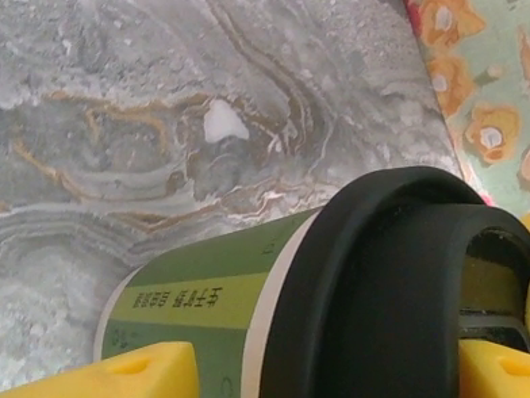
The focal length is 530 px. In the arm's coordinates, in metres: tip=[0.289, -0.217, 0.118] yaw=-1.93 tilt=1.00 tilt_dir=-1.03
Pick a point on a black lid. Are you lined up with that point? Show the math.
Black lid: at (360, 360)
Going straight down, the gripper lands at: (322, 371)
Gap right in the picture ~ -0.002 m
Gap up in the picture ~ 0.002 m
Picture right, in the arm's axes = (cos(yaw), sin(yaw)) = (cos(-1.93), sin(-1.93)) = (-0.352, -0.936)
Picture up, in the arm's axes = (-sin(yaw), cos(yaw)) = (0.936, -0.352)
Move = gap right * picture right + gap up * picture up = -0.002 * (-0.352, -0.936) + 0.002 * (0.936, -0.352) = (0.003, 0.001) m
Target = tip + move = (0.289, -0.217) + (0.003, 0.001) = (0.292, -0.216) m
Length of the move = sqrt(0.003**2 + 0.001**2) = 0.003 m
Lined up (within 0.02 m)? 0.003 < 0.02, so yes
